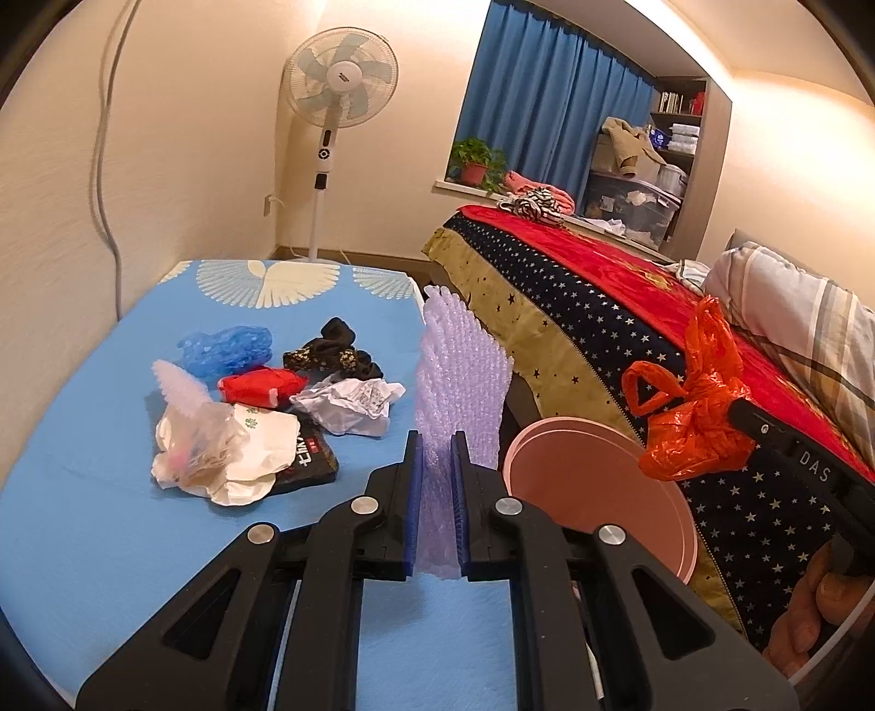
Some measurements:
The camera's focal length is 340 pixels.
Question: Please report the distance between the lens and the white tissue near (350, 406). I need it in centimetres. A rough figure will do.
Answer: 28

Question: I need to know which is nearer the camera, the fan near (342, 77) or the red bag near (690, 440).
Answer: red bag

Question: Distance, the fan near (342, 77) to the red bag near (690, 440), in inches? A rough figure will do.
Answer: 53

